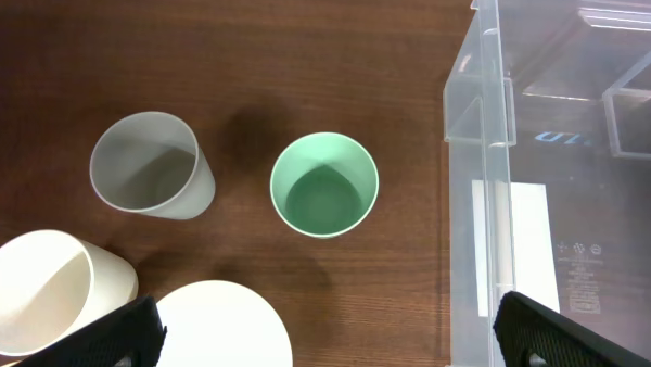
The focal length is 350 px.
(1) Can you measure the surface at x=173, y=130 to the surface at x=37, y=164?
[A] 34.6 cm
[B] 4.3 cm
[C] 8.6 cm
[D] 17.3 cm
Solution: [D]
(2) Tell me the distance from the viewpoint to the surface at x=37, y=164.
[A] 331.4 cm
[B] 156.0 cm
[C] 73.4 cm
[D] 34.5 cm
Solution: [D]
(3) If you measured straight from the surface at x=512, y=77 to the surface at x=104, y=217 with a ruler, what would you get?
[A] 82.9 cm
[B] 42.3 cm
[C] 318.0 cm
[D] 162.4 cm
Solution: [B]
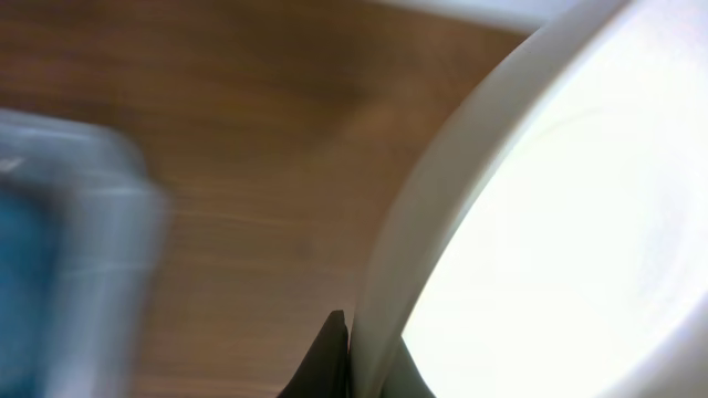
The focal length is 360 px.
(4) Can you measure the surface at x=688, y=154 to the surface at x=675, y=102?
[A] 4.1 cm
[B] 2.5 cm
Solution: [B]
(5) Tell me the distance from the viewpoint to the surface at x=639, y=92.
[A] 5.4 cm
[B] 10.3 cm
Solution: [B]
(6) If you measured straight from the surface at x=181, y=279 to the surface at x=639, y=92 with a ruler, what would you get?
[A] 23.1 cm
[B] 32.8 cm
Solution: [B]
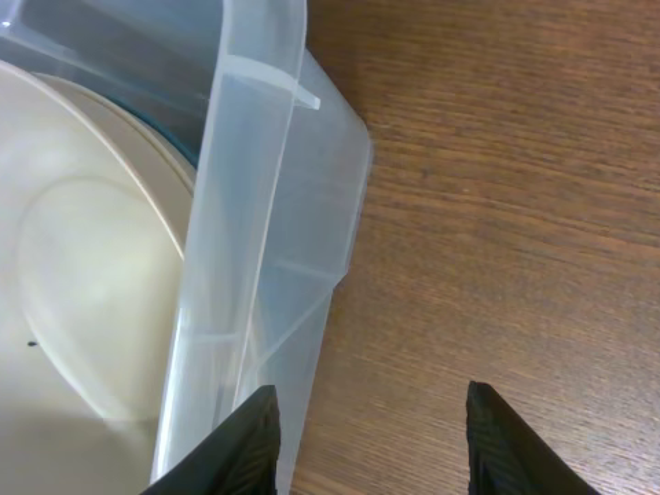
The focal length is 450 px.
(7) Can you measure the surface at x=586, y=26 to the surface at x=531, y=268?
[A] 6.6 cm
[B] 4.4 cm
[C] 9.8 cm
Solution: [C]
(8) Tell me the distance from the viewpoint to the surface at x=560, y=213.
[A] 11.3 cm
[B] 42.9 cm
[C] 27.5 cm
[D] 17.6 cm
Solution: [D]
(9) If you measured straight from the surface at x=79, y=63 to the surface at x=483, y=205 with a ruler, what would you get?
[A] 7.3 cm
[B] 10.5 cm
[C] 21.7 cm
[D] 15.1 cm
Solution: [C]
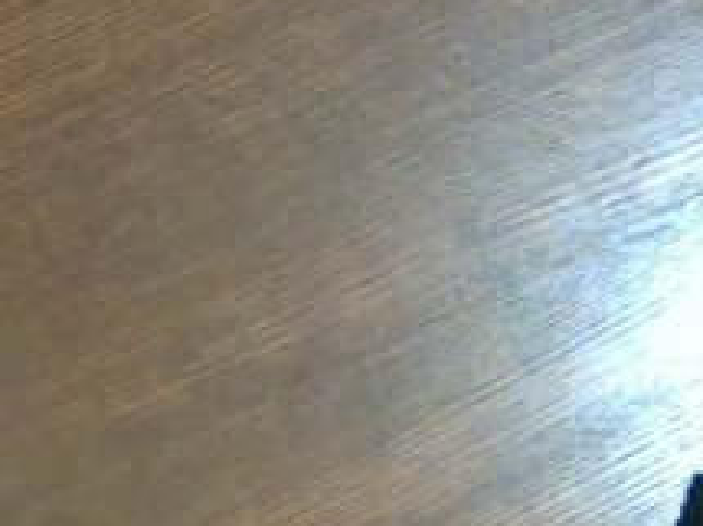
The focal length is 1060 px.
(10) Can you measure the surface at x=331, y=53 to the surface at x=4, y=292?
[A] 5.3 cm
[B] 10.6 cm
Solution: [B]
(11) Tell me the distance from the viewpoint to the surface at x=99, y=24.
[A] 5.6 cm
[B] 12.1 cm
[C] 26.0 cm
[D] 2.6 cm
Solution: [C]
(12) If you measured straight from the surface at x=655, y=272 to the surface at x=4, y=57 with a ruler, what would you get?
[A] 10.5 cm
[B] 18.1 cm
Solution: [B]
